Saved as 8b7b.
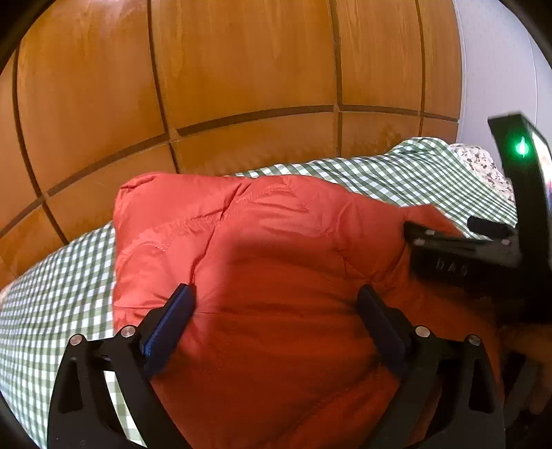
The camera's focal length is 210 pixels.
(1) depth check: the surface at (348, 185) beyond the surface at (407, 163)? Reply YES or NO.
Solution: NO.
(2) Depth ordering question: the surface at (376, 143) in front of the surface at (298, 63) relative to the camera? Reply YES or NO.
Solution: NO.
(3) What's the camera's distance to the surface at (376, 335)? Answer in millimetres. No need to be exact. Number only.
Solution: 85
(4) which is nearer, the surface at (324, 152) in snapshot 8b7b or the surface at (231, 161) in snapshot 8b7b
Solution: surface at (231, 161) in snapshot 8b7b
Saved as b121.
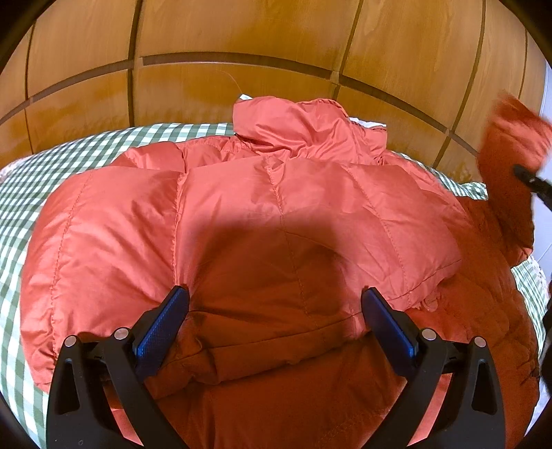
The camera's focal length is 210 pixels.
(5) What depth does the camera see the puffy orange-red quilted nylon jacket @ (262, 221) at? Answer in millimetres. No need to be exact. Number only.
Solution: 131
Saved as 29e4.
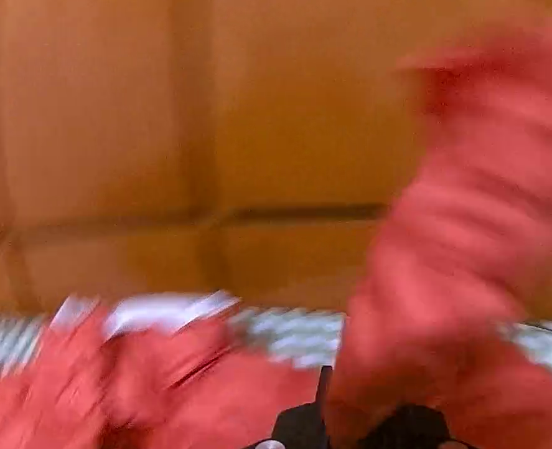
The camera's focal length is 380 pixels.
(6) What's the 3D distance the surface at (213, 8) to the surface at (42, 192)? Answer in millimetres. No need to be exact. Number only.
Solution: 317
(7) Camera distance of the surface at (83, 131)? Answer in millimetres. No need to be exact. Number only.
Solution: 421
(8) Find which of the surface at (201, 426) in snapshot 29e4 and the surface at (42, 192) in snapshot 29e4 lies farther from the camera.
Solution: surface at (42, 192) in snapshot 29e4
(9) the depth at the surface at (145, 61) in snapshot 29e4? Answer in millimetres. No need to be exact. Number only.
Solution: 383
